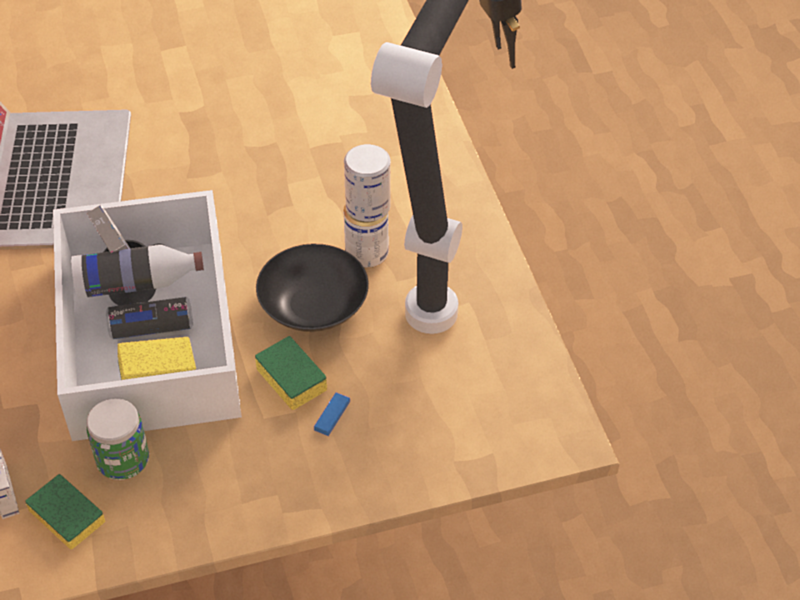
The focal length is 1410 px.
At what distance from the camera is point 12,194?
2.475m

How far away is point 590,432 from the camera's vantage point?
2166 mm

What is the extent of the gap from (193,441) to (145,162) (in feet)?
2.046

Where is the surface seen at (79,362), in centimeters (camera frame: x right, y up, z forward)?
(-51.2, -10.0, 224.7)

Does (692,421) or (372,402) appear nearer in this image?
(372,402)

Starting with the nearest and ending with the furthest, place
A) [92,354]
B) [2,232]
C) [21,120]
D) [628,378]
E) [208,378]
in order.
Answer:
[208,378]
[92,354]
[2,232]
[21,120]
[628,378]

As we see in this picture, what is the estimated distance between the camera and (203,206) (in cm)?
234.2

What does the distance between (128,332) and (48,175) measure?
420mm

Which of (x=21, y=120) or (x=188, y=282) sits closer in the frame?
(x=188, y=282)

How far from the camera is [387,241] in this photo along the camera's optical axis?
7.750ft

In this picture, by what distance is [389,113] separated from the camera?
2630 mm

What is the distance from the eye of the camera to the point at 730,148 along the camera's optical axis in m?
3.627

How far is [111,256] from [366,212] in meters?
0.411

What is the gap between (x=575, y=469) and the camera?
6.961ft

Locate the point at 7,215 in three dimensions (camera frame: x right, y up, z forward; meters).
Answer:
(-0.680, 0.147, 2.442)

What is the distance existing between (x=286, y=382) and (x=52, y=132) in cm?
74.6

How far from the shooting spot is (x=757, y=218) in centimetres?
346.8

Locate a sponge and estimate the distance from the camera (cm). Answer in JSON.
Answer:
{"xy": [155, 357], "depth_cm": 214.9}
